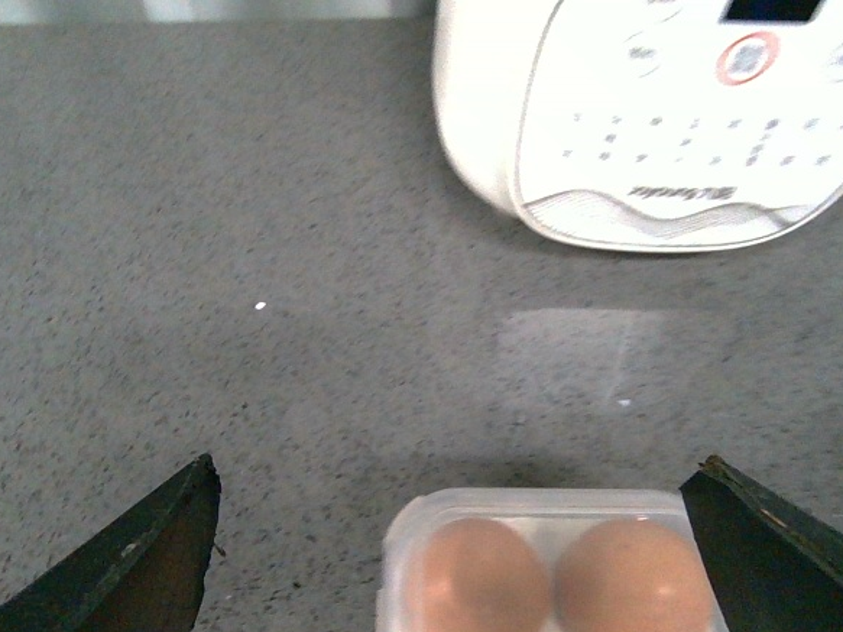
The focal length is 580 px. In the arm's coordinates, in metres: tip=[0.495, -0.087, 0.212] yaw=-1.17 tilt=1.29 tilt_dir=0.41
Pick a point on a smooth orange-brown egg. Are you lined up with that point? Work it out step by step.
Smooth orange-brown egg: pixel (477, 586)
Spot straight below the gripper: (437, 600)
Error right in the image ≈ 0.010 m
Error up in the image ≈ 0.003 m
Image right, in the arm's axes = (cos(yaw), sin(yaw)) = (cos(-1.17), sin(-1.17)) = (0.390, -0.921)
Image up, in the arm's axes = (-sin(yaw), cos(yaw)) = (0.921, 0.390)
Move = error right · image right + error up · image up = 0.010 · (0.390, -0.921) + 0.003 · (0.921, 0.390) = (0.007, -0.008) m
Goal = tip + move = (0.495, -0.087) + (0.007, -0.008) = (0.502, -0.095) m
Distance to move = √(0.007² + (-0.008)²) = 0.011 m
Lined up (within 0.02 m)? 0.011 < 0.02, so yes
